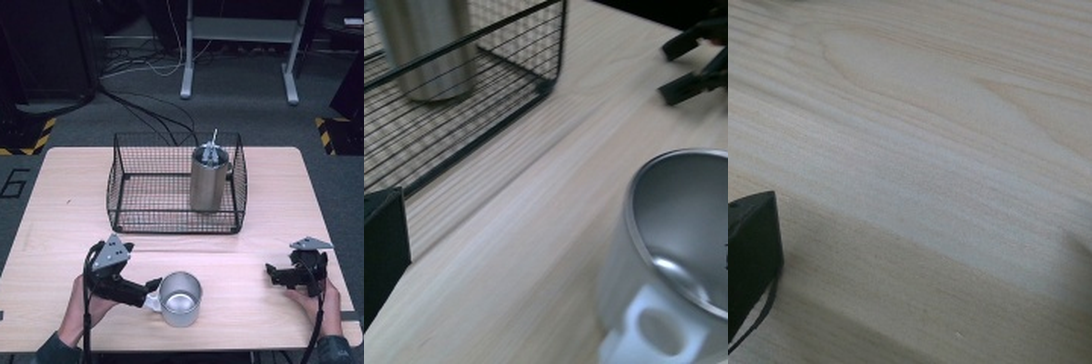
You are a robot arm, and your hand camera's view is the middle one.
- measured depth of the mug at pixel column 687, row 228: 206 mm.
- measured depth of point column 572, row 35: 453 mm.
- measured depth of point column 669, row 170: 174 mm.
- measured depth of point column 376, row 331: 196 mm.
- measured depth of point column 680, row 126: 338 mm.
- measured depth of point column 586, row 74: 391 mm.
